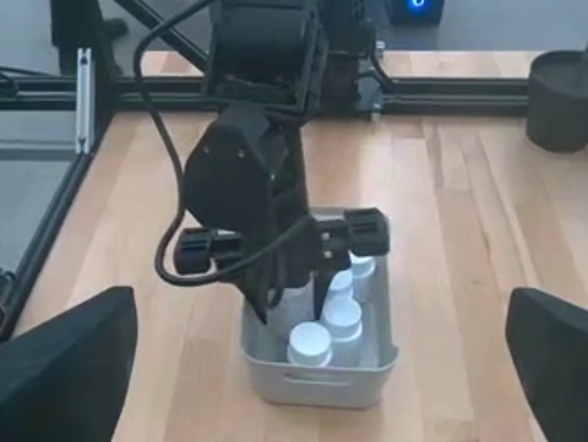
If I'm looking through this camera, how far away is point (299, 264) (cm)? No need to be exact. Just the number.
44
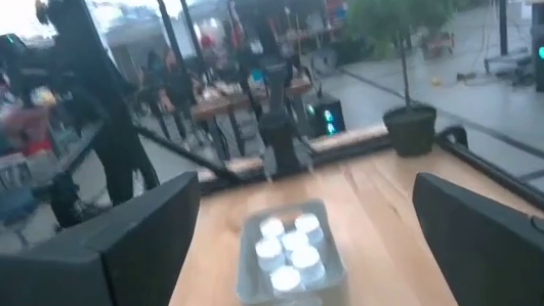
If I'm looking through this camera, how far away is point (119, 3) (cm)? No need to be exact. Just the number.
344
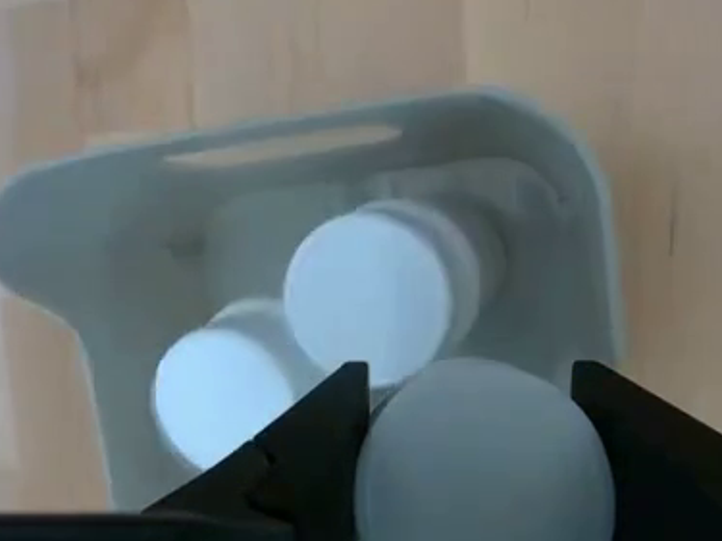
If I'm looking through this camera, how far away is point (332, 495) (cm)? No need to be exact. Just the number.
8
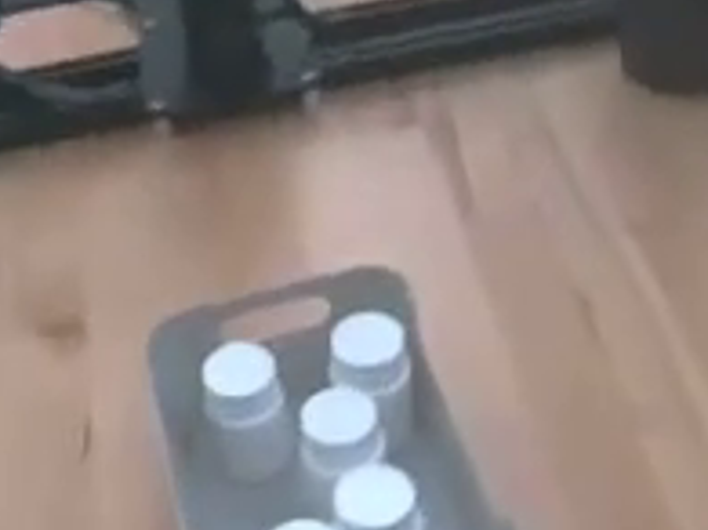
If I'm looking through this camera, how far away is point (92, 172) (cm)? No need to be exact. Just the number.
83
